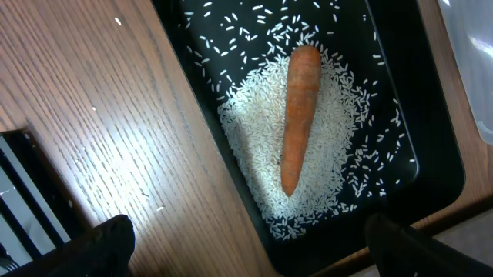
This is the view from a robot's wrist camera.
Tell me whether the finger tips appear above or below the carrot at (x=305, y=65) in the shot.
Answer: below
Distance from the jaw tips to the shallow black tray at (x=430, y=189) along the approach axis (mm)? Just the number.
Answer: 124
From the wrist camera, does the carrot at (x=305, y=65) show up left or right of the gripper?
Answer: right
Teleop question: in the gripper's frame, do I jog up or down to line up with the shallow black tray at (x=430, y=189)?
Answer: down
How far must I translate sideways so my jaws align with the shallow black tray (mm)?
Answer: 177 right
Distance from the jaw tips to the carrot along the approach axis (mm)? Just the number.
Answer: 135
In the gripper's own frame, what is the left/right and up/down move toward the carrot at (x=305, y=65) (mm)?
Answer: 46 right, then 37 up
